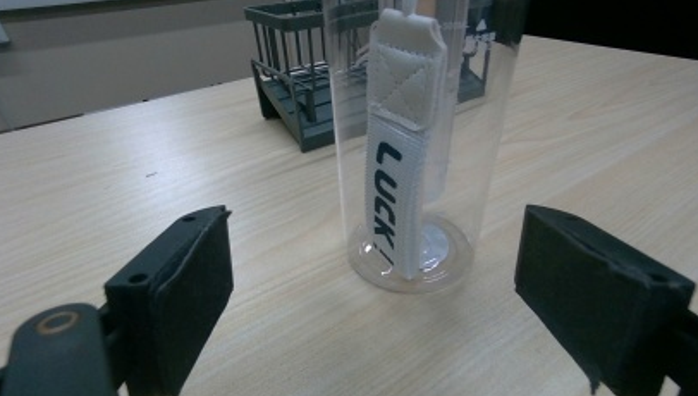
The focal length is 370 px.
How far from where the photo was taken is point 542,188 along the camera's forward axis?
252mm

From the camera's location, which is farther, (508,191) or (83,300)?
(508,191)

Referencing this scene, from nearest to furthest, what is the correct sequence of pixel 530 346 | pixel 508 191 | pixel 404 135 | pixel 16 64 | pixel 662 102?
pixel 404 135
pixel 530 346
pixel 508 191
pixel 662 102
pixel 16 64

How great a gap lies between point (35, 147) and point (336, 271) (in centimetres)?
34.0

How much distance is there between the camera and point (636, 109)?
1.166 feet

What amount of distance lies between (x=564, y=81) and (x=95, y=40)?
1532 mm

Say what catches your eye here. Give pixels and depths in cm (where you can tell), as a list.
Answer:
- rack (315, 76)
- white strap (401, 154): 12.0 cm

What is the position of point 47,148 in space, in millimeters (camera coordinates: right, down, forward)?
(-285, -46, 345)

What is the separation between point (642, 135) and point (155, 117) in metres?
0.464

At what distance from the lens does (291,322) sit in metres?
0.171

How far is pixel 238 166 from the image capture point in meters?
0.300

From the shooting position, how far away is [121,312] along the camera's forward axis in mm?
62

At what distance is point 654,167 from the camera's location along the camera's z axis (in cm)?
26.7

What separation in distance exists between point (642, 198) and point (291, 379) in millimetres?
238

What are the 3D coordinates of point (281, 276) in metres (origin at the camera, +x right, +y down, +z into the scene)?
(-0.036, 0.041, 0.196)

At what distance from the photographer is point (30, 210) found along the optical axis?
0.257 meters

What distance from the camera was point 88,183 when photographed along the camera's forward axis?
11.29 inches

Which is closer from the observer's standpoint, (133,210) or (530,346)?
(530,346)
